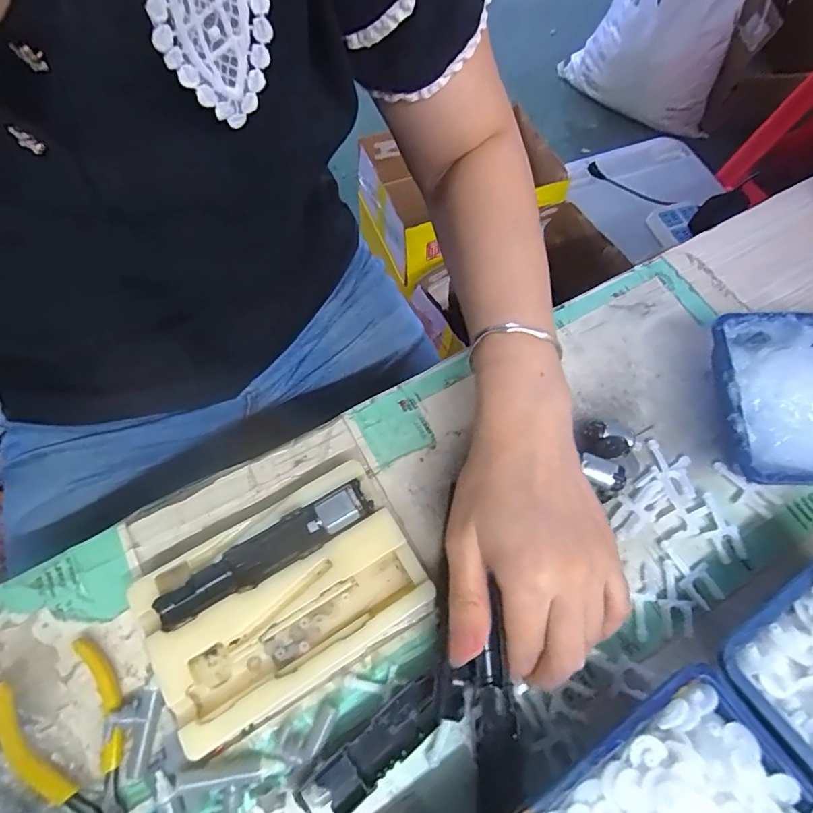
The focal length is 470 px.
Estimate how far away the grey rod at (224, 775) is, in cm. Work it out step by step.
Edge pixels: (175, 783), (284, 762)
Real size: about 5.3 cm
Size in pixels = sqrt((284 - 175)^2 + (783 - 762)^2) = 111 px
Depth = focal length * real size / size in pixels = 470 * 5.3 / 111 = 22.4 cm
